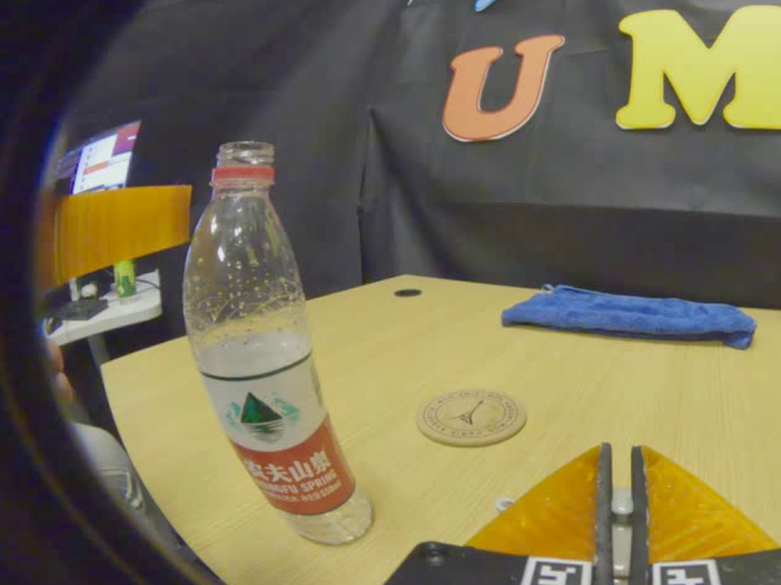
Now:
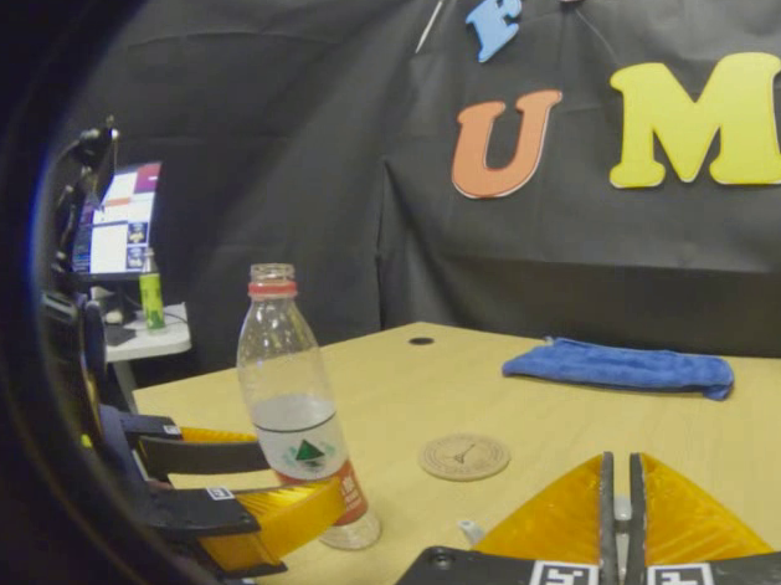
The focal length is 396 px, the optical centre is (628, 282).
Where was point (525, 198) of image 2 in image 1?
[523, 140]
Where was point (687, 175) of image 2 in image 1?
[699, 118]
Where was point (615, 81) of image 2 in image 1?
[624, 25]
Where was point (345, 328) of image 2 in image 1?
[323, 285]
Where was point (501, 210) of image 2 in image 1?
[495, 153]
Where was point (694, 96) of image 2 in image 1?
[708, 42]
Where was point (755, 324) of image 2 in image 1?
[767, 275]
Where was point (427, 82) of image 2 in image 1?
[419, 32]
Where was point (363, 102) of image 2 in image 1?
[351, 51]
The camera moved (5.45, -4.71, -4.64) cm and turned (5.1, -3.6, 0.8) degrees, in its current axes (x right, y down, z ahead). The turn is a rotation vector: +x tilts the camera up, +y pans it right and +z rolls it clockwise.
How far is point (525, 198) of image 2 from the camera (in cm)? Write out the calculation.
In image 1: (523, 140)
Lens distortion: too large to triangulate
Depth ≈ 83.9 cm
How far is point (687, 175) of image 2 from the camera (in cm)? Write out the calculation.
In image 1: (699, 118)
Lens distortion: too large to triangulate
Depth ≈ 71.2 cm
